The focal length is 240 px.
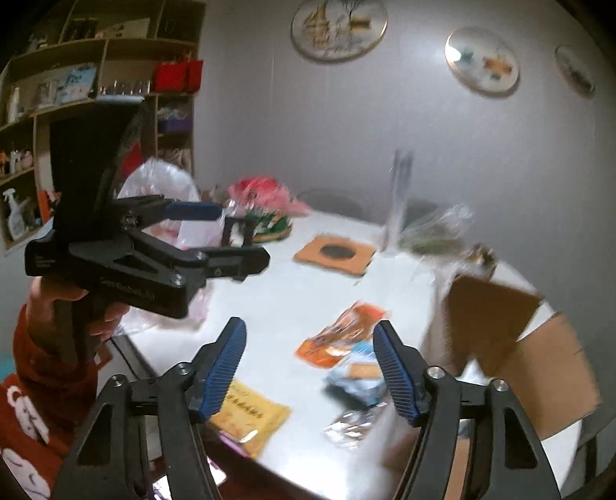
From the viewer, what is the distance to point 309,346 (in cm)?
36.2

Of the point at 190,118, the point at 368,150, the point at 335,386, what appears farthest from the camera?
the point at 190,118

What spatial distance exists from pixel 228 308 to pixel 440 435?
1.451 feet

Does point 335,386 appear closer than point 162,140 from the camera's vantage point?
Yes

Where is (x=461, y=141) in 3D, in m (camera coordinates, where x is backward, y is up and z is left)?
(-0.937, 0.551, -0.762)

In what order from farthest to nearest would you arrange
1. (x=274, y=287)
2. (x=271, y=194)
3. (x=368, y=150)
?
(x=368, y=150), (x=271, y=194), (x=274, y=287)

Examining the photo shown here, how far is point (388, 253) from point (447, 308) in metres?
0.440

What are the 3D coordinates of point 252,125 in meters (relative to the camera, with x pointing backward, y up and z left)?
(-1.457, 0.854, 0.371)

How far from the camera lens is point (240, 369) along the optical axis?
31.3cm

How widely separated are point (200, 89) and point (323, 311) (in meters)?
1.653

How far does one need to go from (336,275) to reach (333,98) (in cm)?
109.5

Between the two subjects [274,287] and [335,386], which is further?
[274,287]

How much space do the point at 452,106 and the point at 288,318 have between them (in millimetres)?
1223

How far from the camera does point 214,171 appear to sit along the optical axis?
1679mm

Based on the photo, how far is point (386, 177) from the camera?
3.958 feet

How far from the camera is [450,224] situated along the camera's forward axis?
0.551 metres

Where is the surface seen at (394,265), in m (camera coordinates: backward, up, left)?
(-0.632, -0.040, -0.236)

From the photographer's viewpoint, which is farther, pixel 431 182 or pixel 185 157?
pixel 185 157

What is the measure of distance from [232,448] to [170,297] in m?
0.223

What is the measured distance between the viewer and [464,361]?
0.253 meters

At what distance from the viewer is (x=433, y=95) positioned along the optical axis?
908mm

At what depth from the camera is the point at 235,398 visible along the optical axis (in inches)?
9.84

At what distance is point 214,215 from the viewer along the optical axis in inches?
9.46
